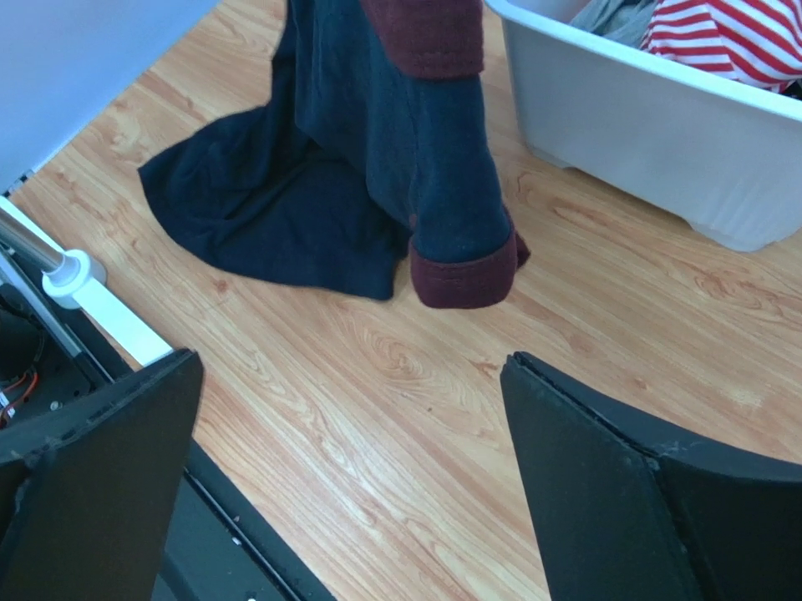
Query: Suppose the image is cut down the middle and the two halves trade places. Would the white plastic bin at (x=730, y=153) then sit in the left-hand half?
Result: yes
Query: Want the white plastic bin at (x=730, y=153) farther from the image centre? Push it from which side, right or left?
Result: left
